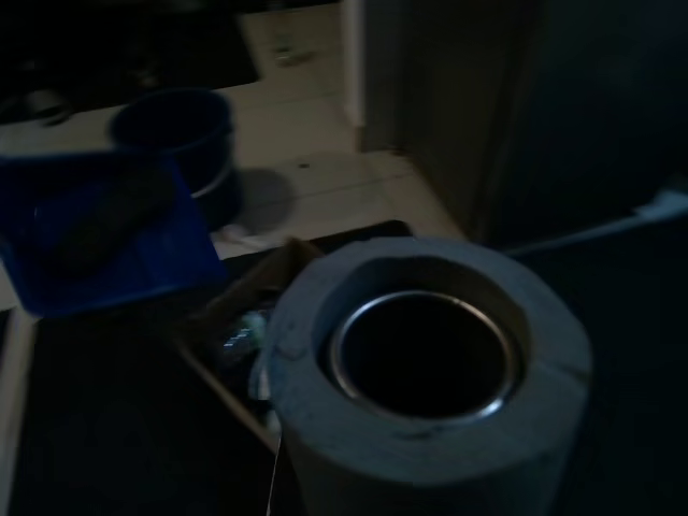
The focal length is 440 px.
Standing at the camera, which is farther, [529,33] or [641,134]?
[641,134]

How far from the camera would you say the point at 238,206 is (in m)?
1.107

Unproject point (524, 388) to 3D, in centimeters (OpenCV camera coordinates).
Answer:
(3.1, 2.4, 7.5)

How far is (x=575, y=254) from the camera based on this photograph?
0.984 metres

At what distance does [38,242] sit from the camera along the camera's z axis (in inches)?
27.11

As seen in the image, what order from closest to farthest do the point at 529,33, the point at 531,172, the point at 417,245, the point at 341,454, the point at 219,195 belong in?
1. the point at 341,454
2. the point at 417,245
3. the point at 529,33
4. the point at 531,172
5. the point at 219,195

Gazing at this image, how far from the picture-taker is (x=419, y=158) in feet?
3.773

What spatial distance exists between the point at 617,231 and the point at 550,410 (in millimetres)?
1132

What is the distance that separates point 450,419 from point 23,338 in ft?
3.561

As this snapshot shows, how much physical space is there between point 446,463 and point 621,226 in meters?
1.166

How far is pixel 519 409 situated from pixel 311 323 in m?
0.041

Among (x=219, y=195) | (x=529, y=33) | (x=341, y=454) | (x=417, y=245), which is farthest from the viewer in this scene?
(x=219, y=195)

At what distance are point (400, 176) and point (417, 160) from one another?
62 millimetres

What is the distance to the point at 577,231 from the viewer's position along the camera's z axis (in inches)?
40.59

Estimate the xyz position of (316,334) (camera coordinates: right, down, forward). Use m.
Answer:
(-0.006, 0.017, 0.088)

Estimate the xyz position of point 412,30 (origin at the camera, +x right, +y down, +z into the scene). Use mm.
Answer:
(158, -521, 1009)

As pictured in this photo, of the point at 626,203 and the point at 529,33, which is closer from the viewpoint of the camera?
the point at 529,33

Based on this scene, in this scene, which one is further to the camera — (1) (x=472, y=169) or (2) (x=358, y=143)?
(2) (x=358, y=143)

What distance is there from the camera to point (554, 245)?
1006 millimetres

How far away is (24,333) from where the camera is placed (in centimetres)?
90.8

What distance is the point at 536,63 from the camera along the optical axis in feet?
2.265

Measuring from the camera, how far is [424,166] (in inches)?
44.89

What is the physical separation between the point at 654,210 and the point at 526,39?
64.8cm
